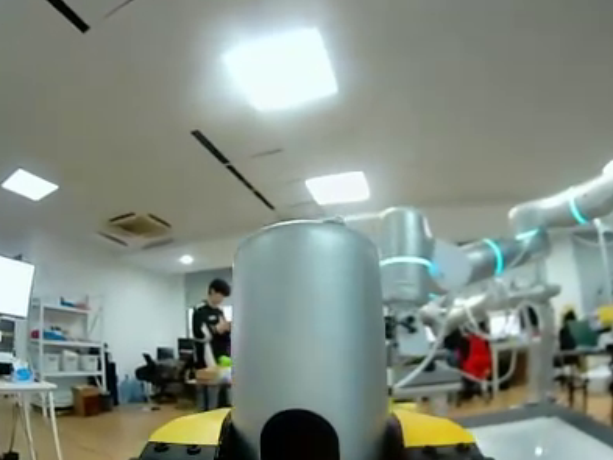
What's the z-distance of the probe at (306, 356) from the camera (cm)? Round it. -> 8 cm
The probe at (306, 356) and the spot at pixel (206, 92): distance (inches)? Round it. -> 94 in
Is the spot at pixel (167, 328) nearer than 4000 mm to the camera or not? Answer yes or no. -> no
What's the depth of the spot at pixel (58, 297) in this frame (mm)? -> 3729 mm
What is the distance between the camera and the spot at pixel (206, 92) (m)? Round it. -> 2.13 m
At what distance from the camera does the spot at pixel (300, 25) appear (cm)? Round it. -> 168 cm
